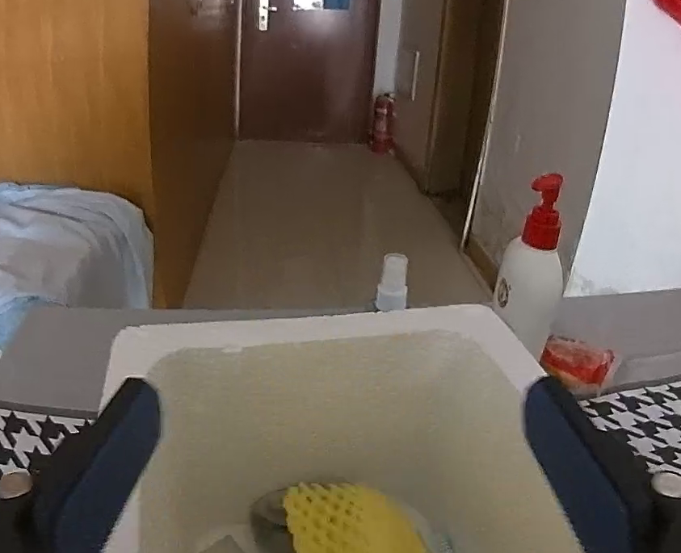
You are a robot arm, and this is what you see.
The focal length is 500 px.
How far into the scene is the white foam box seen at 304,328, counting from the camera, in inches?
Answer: about 9 in
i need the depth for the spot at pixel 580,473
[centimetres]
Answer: about 8 cm
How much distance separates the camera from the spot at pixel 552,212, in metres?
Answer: about 0.33 m
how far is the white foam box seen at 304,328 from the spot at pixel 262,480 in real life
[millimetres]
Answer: about 94 mm
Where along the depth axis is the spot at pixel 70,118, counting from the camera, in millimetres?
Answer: about 1167 mm
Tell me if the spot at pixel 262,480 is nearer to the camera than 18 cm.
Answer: no
